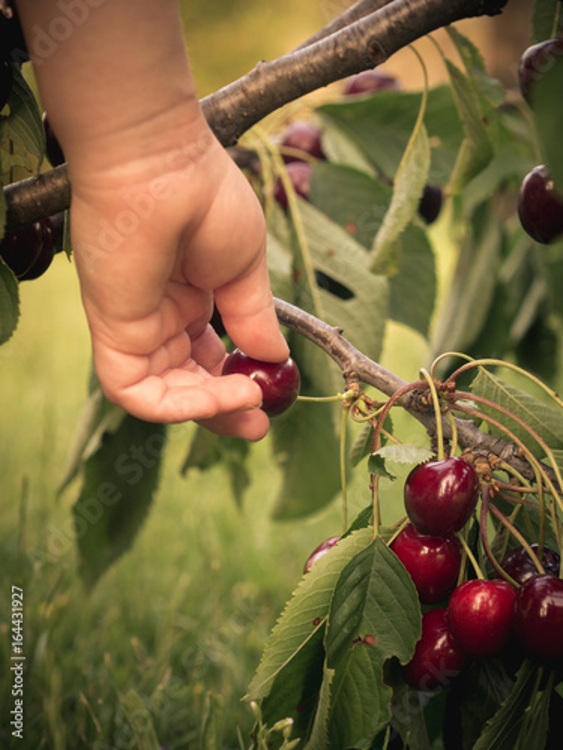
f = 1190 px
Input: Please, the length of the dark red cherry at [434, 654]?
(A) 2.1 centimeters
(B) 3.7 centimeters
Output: A
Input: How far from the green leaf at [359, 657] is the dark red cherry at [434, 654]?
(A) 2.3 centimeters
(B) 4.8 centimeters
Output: A
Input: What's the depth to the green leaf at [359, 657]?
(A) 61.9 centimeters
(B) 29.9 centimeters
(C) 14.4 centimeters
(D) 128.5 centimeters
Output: B
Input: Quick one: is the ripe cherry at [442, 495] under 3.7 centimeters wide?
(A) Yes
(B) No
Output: A
